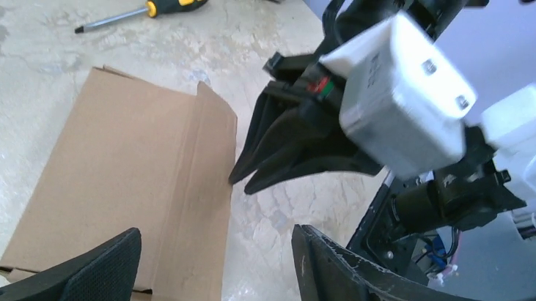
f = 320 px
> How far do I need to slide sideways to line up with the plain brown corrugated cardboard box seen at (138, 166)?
left: 6.7 centimeters
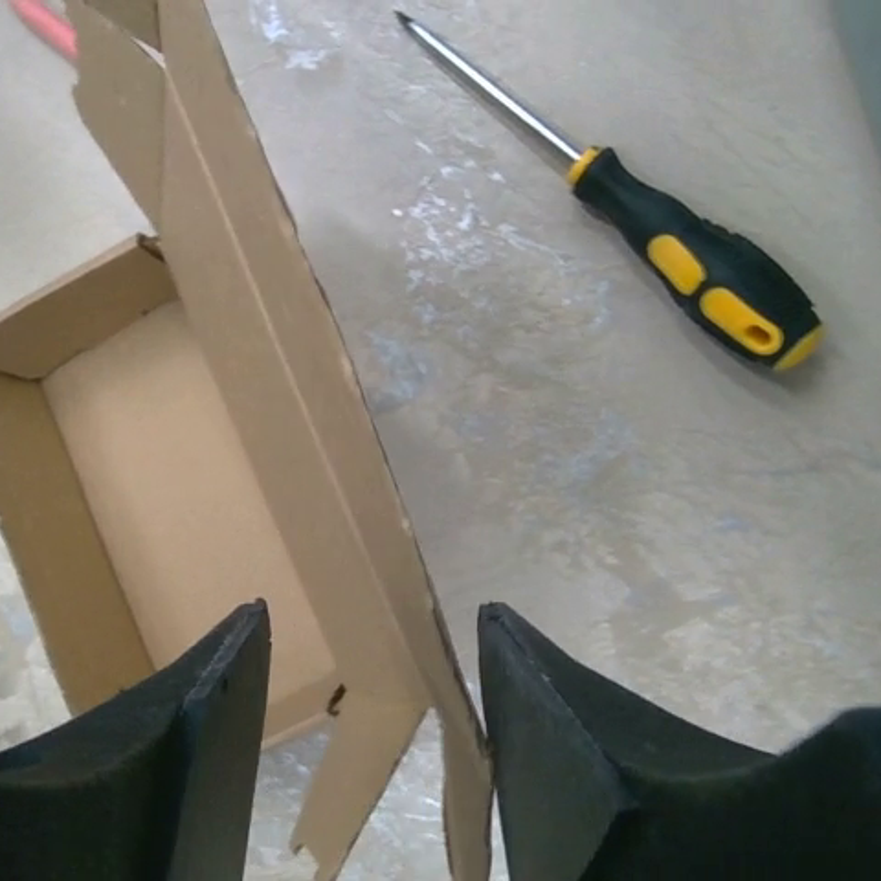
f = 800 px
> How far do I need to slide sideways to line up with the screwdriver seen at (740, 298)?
right: 11.8 centimeters
